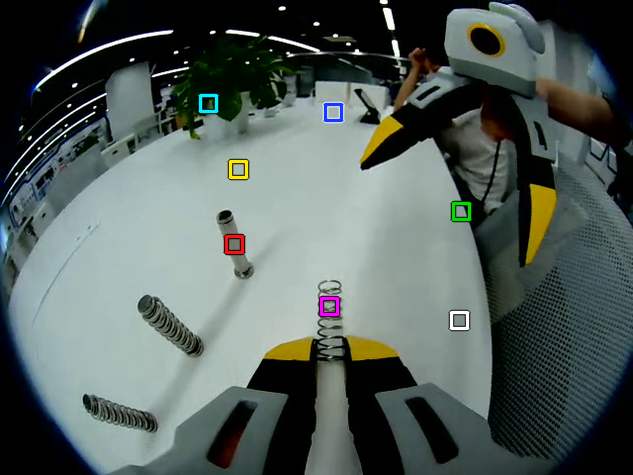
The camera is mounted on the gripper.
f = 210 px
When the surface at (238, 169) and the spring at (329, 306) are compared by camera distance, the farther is the surface at (238, 169).
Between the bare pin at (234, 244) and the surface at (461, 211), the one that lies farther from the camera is the surface at (461, 211).
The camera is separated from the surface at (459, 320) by 5.3 inches.
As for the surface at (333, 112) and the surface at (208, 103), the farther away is the surface at (333, 112).
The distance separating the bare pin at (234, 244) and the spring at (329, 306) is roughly 3.3 inches.
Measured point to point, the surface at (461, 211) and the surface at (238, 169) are 14.1 inches apart.
